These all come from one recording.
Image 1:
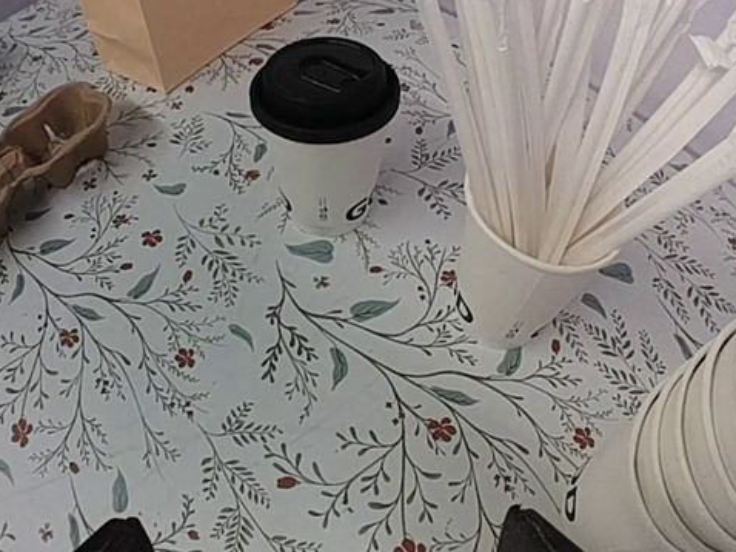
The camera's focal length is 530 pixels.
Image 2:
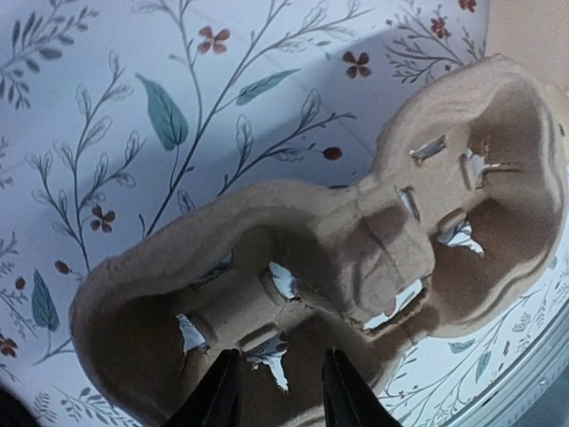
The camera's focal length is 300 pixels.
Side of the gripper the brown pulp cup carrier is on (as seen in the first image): left
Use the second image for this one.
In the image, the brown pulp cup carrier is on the right.
